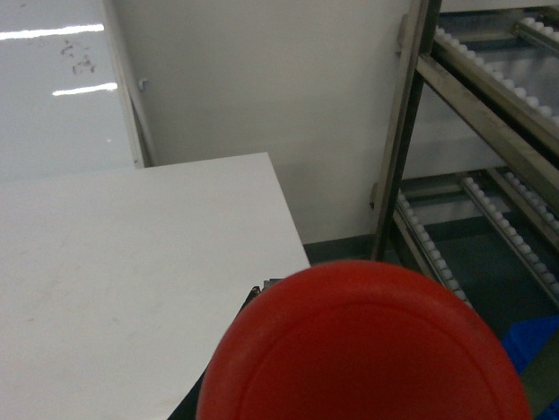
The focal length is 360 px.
Input: am i right that the spot at pixel (509,197) is further from camera than the red button near (362,348)
(Y/N)
Output: Y.
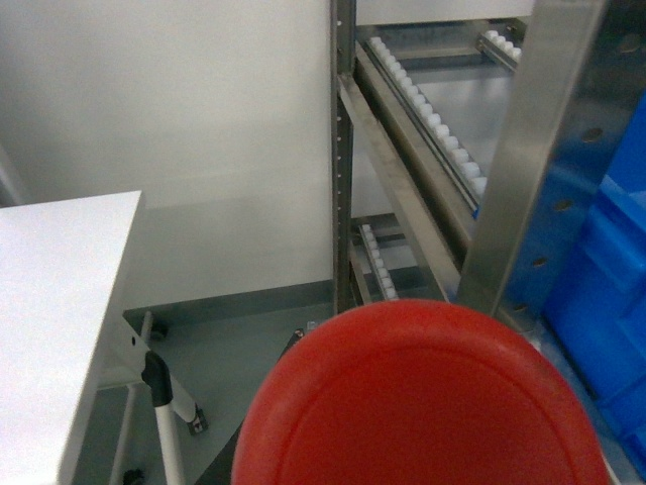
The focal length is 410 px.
Input: am i right that the spot at pixel (64,303) is further from camera than the spot at pixel (51,370)
(Y/N)
Output: Y.
